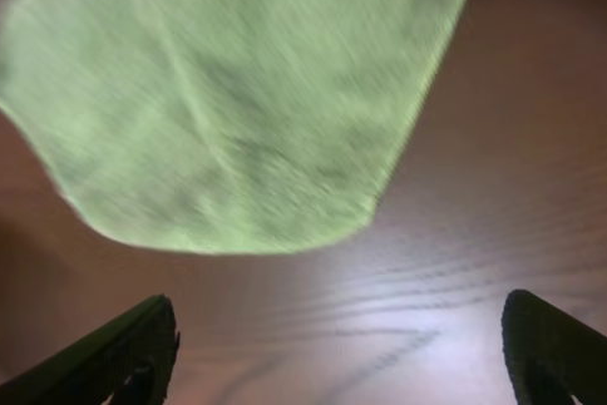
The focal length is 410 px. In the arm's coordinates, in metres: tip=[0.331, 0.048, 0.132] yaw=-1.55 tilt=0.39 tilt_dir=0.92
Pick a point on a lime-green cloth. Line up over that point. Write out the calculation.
Lime-green cloth: pixel (205, 79)
Spot straight below the gripper: (411, 193)
Offset right in the picture: about -0.133 m
Offset up in the picture: about 0.064 m
Picture right, in the arm's axes = (cos(yaw), sin(yaw)) = (cos(-1.55), sin(-1.55)) = (0.021, -1.000)
Picture up, in the arm's axes = (-sin(yaw), cos(yaw)) = (1.000, 0.021)
Move = offset right * picture right + offset up * picture up = -0.133 * (0.021, -1.000) + 0.064 * (1.000, 0.021) = (0.061, 0.134) m
New position = tip + move = (0.331, 0.048) + (0.061, 0.134) = (0.392, 0.182) m
Length of the move = sqrt(0.061^2 + 0.134^2) = 0.147 m
Already lined up (within 0.02 m)? 0.147 >= 0.02, so no
